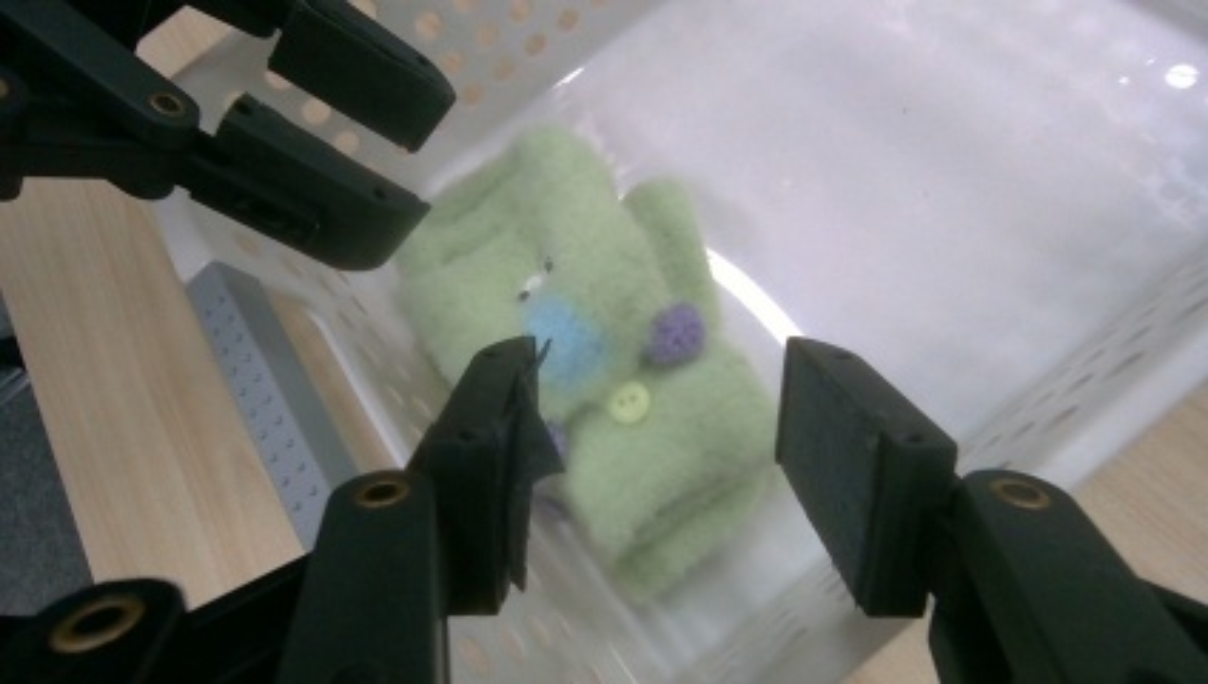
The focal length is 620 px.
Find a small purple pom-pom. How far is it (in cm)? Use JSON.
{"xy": [676, 332], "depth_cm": 15.4}
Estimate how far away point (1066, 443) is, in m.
0.094
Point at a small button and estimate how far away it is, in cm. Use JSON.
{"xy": [631, 397], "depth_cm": 15.7}
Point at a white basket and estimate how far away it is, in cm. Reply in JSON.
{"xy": [938, 155], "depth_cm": 19.8}
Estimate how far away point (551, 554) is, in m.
0.181
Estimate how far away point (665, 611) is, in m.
0.174
